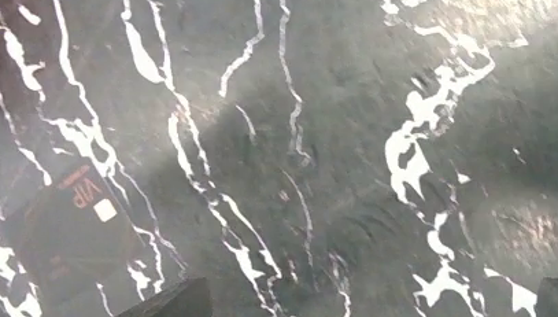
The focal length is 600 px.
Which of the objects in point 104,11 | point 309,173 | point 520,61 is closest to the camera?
point 520,61

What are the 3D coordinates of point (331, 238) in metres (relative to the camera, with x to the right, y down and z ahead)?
(0.022, 0.034, 0.249)

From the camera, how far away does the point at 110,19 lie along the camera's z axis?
28.0 cm

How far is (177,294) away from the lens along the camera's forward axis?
0.433 ft

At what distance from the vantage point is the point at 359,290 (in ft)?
0.81

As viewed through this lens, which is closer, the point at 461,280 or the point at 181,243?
the point at 461,280

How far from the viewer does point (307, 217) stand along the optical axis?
0.25 meters

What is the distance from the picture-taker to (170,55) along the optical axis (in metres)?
0.27

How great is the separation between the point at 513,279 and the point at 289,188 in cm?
9.9

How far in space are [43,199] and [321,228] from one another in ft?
0.52

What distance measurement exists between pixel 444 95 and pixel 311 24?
2.29 inches

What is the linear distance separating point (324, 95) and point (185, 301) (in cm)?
12.2

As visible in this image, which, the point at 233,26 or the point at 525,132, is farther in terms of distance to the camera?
the point at 233,26

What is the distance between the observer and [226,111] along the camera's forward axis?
0.26 metres

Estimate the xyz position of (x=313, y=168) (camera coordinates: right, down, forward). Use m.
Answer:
(0.015, 0.004, 0.246)

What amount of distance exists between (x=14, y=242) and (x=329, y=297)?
188 millimetres

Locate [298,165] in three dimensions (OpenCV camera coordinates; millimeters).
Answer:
(9, 3, 249)

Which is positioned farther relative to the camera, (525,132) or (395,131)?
(395,131)

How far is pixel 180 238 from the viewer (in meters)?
0.29

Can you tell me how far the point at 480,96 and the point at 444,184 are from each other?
0.117 ft

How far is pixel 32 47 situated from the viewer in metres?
0.31

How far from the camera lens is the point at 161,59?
0.889ft

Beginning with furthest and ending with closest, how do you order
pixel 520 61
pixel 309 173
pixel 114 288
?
pixel 114 288
pixel 309 173
pixel 520 61
